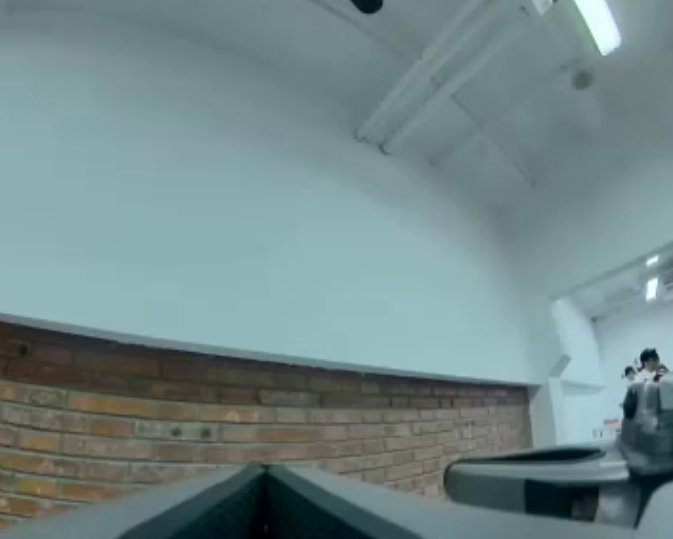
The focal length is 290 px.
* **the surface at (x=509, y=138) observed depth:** 225 centimetres
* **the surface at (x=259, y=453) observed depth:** 70 centimetres
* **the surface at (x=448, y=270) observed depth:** 167 centimetres
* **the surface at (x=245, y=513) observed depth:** 7 centimetres
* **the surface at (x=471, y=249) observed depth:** 210 centimetres
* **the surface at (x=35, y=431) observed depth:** 37 centimetres
